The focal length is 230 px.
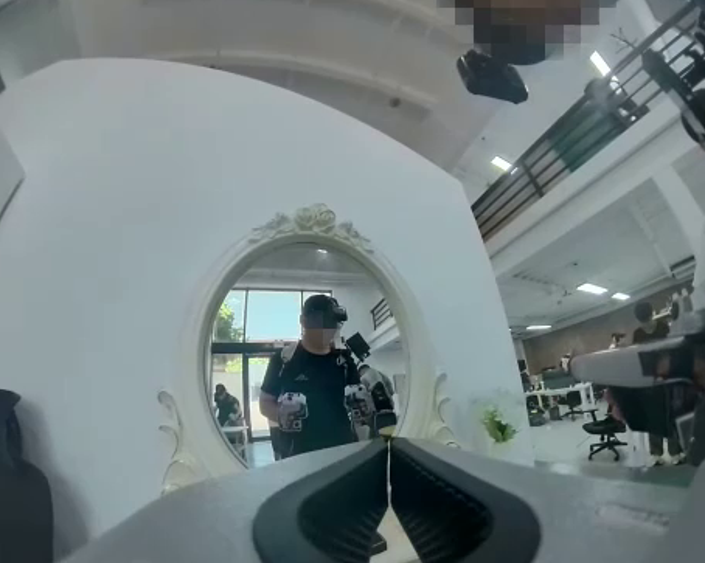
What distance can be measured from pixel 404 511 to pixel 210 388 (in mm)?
474

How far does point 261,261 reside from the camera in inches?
22.26

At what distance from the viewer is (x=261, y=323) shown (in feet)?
1.70

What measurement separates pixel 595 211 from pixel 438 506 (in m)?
3.06

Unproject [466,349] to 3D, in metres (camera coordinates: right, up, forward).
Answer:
(0.326, -0.191, 0.599)

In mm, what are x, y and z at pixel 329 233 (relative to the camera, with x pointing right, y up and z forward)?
(-58, 122, 605)

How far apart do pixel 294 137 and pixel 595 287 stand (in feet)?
18.01

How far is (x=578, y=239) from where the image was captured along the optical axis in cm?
218.3

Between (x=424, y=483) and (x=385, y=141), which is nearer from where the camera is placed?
(x=424, y=483)

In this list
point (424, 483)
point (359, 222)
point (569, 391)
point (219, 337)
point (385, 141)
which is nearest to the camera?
point (424, 483)

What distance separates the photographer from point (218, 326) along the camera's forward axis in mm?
474

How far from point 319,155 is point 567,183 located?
2818 mm

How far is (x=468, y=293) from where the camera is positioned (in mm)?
712

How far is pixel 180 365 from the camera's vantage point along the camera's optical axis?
386 millimetres

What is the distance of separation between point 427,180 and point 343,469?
107.5 centimetres

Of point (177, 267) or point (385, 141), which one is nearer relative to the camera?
point (177, 267)

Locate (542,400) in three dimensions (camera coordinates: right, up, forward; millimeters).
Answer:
(4517, -2757, 3980)

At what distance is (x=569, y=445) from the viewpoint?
2033 millimetres

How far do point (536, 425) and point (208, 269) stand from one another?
5967 millimetres

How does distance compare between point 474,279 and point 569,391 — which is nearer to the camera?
point 474,279

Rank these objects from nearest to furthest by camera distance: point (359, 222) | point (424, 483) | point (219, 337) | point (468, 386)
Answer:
point (424, 483) → point (219, 337) → point (468, 386) → point (359, 222)

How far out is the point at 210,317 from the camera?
1.492 feet

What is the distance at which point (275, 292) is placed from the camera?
56.1cm
